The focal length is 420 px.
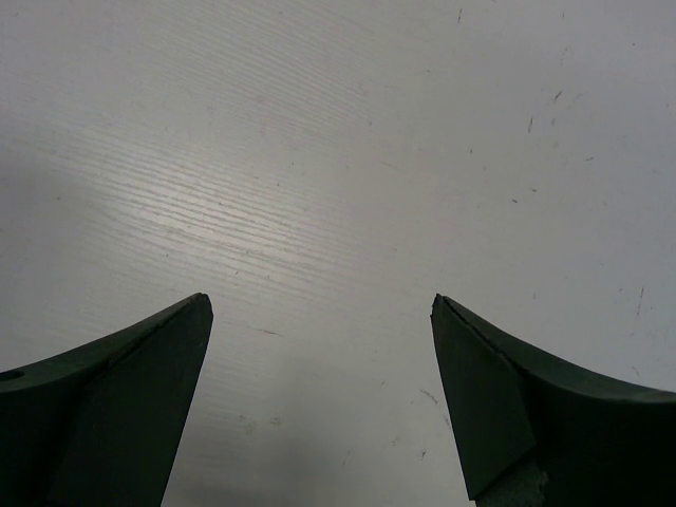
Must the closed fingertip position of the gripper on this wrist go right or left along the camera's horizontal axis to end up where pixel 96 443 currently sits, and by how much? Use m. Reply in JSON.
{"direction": "left", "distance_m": 0.041}

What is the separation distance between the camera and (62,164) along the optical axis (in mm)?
230

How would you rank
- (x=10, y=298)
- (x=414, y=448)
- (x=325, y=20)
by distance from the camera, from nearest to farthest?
(x=10, y=298) → (x=414, y=448) → (x=325, y=20)

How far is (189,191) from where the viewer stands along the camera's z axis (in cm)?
24.8

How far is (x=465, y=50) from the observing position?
32.5 cm

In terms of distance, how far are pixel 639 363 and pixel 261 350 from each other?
30.2 cm

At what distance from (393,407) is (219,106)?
222mm

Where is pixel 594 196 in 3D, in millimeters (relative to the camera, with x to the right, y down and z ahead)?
(213, -52, 342)

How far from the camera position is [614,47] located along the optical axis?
1.236ft

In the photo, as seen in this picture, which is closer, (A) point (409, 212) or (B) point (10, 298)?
(B) point (10, 298)

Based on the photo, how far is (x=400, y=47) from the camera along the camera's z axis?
0.307 metres

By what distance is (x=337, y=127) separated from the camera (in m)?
0.282

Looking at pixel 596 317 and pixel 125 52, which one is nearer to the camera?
pixel 125 52

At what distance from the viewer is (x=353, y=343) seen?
0.865 feet

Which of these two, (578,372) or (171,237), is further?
(171,237)

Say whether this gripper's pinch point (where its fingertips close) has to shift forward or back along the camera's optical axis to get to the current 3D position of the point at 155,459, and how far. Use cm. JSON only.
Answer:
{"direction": "back", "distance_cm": 4.2}

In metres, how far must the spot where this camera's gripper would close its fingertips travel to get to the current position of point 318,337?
0.113

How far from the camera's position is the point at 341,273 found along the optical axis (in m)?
0.268

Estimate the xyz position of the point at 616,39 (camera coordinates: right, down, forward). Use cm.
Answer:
(25.8, -20.4, 37.9)

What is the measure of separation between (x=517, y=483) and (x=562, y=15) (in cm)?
41.8

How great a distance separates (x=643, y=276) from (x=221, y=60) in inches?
14.62

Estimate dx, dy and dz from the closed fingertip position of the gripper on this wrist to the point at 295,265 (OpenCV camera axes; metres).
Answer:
(-0.021, -0.013, 0.111)

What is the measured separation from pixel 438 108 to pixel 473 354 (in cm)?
25.0

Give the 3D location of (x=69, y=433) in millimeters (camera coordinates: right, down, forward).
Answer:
(-48, 31, 73)

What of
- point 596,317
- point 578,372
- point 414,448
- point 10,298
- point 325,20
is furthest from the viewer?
point 596,317

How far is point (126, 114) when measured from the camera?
24.4 cm

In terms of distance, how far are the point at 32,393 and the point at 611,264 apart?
1.265ft
